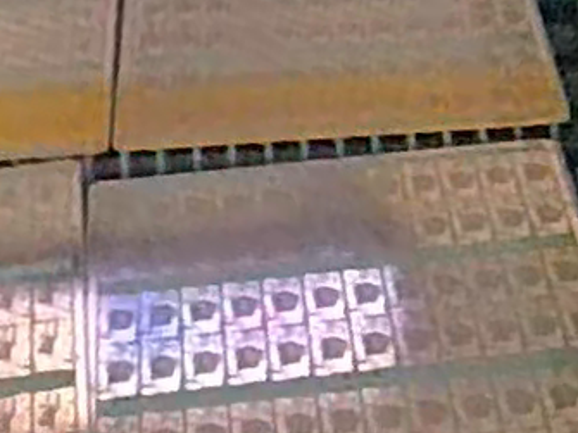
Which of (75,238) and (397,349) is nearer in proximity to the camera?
(397,349)

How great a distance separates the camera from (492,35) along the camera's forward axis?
824mm

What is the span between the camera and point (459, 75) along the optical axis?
2.599 ft

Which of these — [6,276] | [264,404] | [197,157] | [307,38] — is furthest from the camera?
[307,38]

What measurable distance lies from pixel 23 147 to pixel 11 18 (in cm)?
13.9

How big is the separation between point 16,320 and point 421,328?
0.234 m

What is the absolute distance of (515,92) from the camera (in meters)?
0.771

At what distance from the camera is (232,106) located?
0.788 m

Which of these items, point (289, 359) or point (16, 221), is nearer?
point (289, 359)

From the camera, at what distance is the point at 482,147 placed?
742 millimetres

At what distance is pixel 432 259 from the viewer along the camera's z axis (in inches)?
26.70

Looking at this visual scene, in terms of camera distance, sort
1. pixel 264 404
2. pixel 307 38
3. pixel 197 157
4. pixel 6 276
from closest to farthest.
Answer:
pixel 264 404 < pixel 6 276 < pixel 197 157 < pixel 307 38

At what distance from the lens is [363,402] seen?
23.99 inches

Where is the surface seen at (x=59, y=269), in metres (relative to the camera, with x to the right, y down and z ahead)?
(-0.137, 0.032, 0.685)

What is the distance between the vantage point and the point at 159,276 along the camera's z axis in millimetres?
677

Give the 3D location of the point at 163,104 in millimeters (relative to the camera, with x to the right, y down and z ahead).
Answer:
(-86, -76, 789)

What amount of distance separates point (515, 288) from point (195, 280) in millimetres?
188

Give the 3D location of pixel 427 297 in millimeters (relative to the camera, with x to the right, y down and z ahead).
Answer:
(81, 47, 659)

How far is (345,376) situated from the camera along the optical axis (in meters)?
0.624

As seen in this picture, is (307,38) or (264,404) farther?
(307,38)

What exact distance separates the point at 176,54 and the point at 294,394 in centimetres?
30.6

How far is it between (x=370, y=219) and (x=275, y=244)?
2.40 inches
